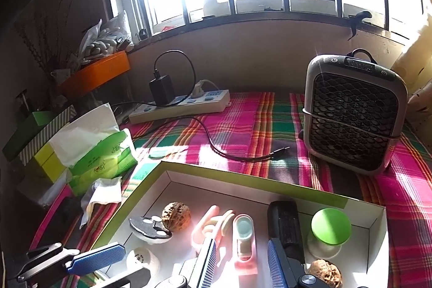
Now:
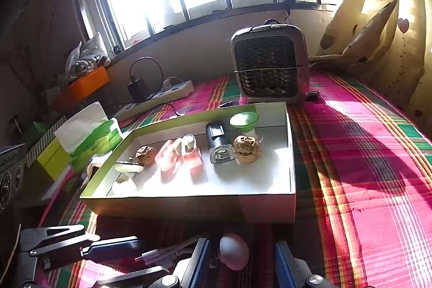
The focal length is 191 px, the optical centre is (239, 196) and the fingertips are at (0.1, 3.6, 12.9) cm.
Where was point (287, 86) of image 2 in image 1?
[371, 157]
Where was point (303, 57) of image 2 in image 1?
[400, 124]
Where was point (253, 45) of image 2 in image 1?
[343, 86]
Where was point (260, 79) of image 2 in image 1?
[339, 137]
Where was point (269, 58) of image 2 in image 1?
[358, 113]
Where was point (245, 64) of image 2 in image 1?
[323, 108]
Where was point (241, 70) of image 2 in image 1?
[316, 115]
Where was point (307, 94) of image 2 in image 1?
[386, 167]
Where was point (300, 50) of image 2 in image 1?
[400, 115]
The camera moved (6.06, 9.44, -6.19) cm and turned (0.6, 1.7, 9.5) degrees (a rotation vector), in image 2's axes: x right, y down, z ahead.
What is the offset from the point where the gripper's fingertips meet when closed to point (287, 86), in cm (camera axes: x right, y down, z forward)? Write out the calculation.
Same point in image 1: (371, 157)
Lens distortion: too large to triangulate
Depth ≈ 23.8 cm
Right of the camera ≈ 6.9 cm
Down from the camera ≈ -15.9 cm
Offset = (right, down, depth) − fingertips = (6.9, -15.9, 23.8) − (0.1, 3.6, 12.9) = (6.8, -19.5, 10.9) cm
Between the fingers? no
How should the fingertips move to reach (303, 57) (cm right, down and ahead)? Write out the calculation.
Same point in image 1: (400, 124)
Lens distortion: too large to triangulate
Depth ≈ 20.0 cm
Right of the camera ≈ 8.7 cm
Down from the camera ≈ -19.1 cm
Offset = (right, down, depth) − fingertips = (8.7, -19.1, 20.0) − (0.1, 3.6, 12.9) = (8.6, -22.7, 7.1) cm
Between the fingers? no
